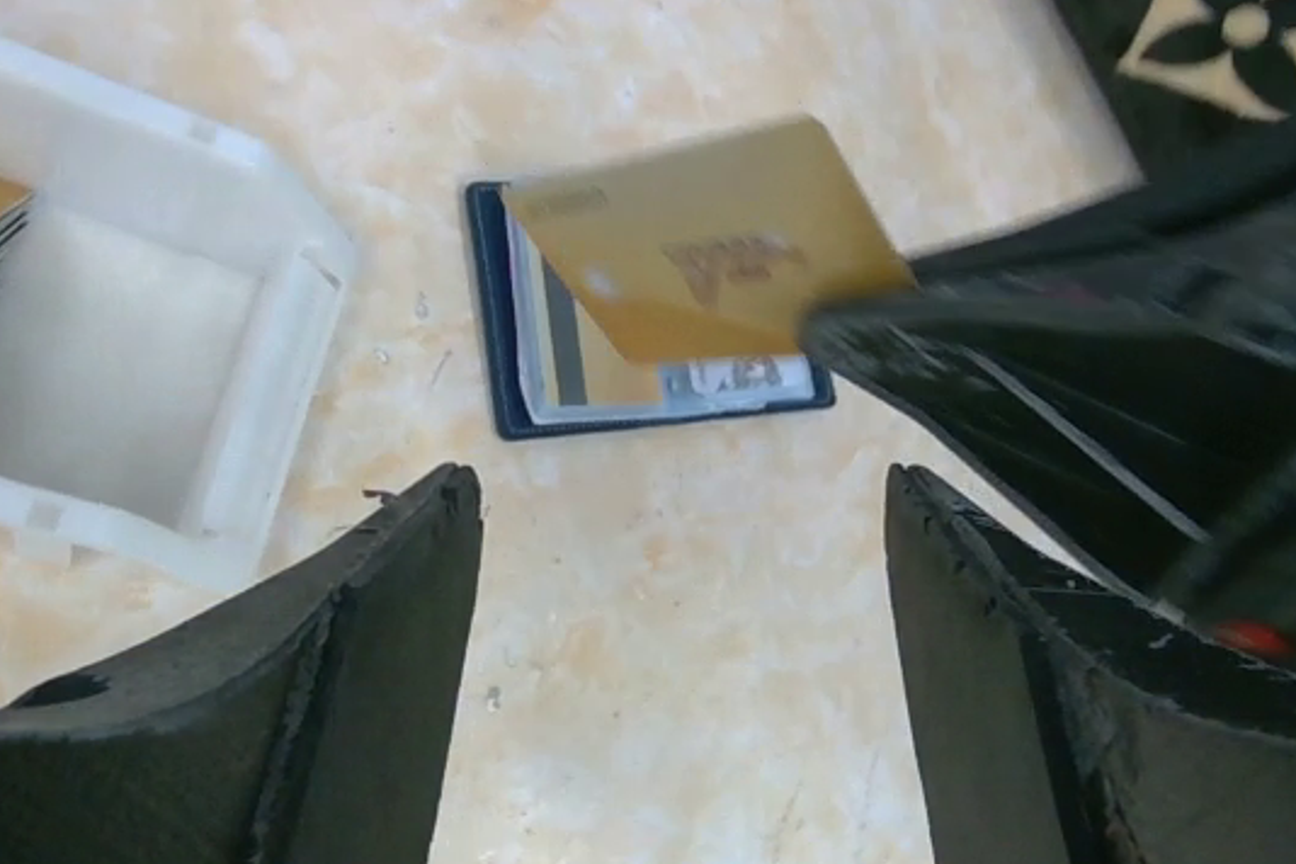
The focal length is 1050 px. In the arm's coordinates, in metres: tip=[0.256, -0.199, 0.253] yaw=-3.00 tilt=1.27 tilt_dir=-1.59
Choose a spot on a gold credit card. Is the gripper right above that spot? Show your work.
Gold credit card: at (717, 234)
Going straight down, the gripper lands at: (340, 638)
Offset right in the image ≈ 0.020 m
Offset up in the image ≈ 0.056 m
Image right, in the arm's axes = (cos(yaw), sin(yaw)) = (cos(-3.00), sin(-3.00)) = (-0.990, -0.141)
Image up, in the arm's axes = (-sin(yaw), cos(yaw)) = (0.141, -0.990)
Move = offset right × image right + offset up × image up = 0.020 × (-0.990, -0.141) + 0.056 × (0.141, -0.990) = (-0.012, -0.058) m
New position = tip + move = (0.256, -0.199) + (-0.012, -0.058) = (0.244, -0.257) m
Distance to move = √((-0.012)² + (-0.058)²) = 0.059 m
Lined up (within 0.02 m)? 0.059 ≥ 0.02, so no
